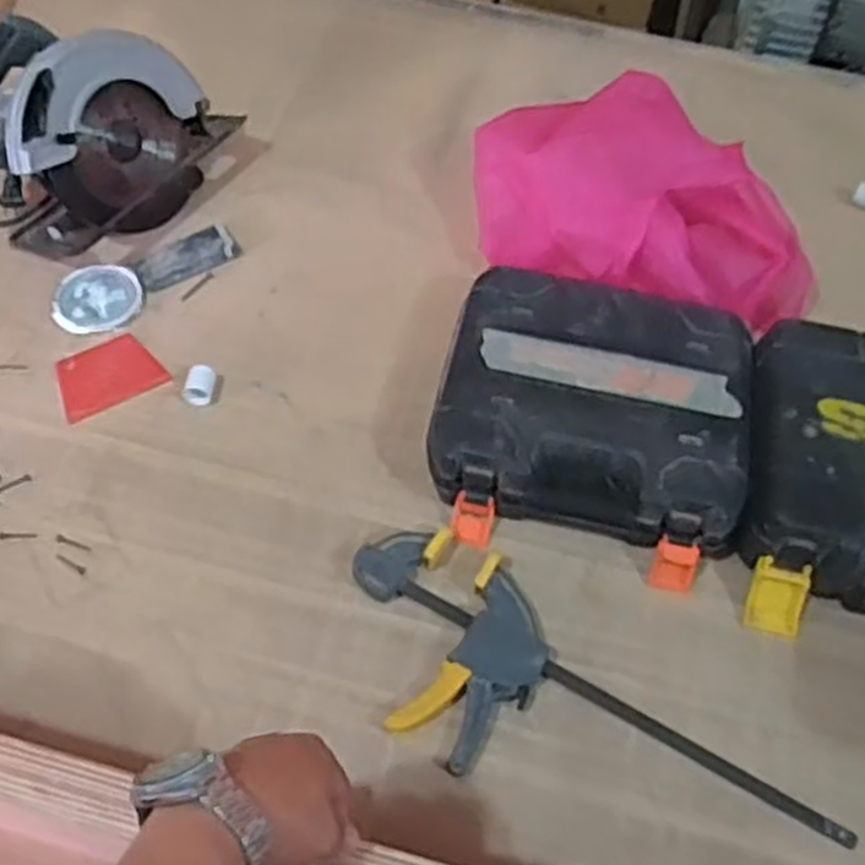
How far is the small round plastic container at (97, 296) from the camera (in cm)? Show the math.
Edges: (52, 300), (144, 299)
Physical size ≈ 10.2 cm
Apparent size = √((144 - 52)² + (300 - 299)²) = 92 px
Focal length ≈ 910 px
Distance = focal length · physical size / apparent size = 910 · 10.2 / 92 = 100.9 cm
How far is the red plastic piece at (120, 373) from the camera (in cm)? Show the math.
Edges: (64, 413), (165, 368)
Physical size ≈ 11.7 cm
Apparent size = √((165 - 64)² + (413 - 368)²) = 111 px
Distance = focal length · physical size / apparent size = 910 · 11.7 / 111 = 95.9 cm
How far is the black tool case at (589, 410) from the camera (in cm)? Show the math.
Edges: (436, 393), (748, 465)
Physical size ≈ 31.9 cm
Apparent size = √((748 - 436)² + (465 - 393)²) = 320 px
Distance = focal length · physical size / apparent size = 910 · 31.9 / 320 = 90.7 cm
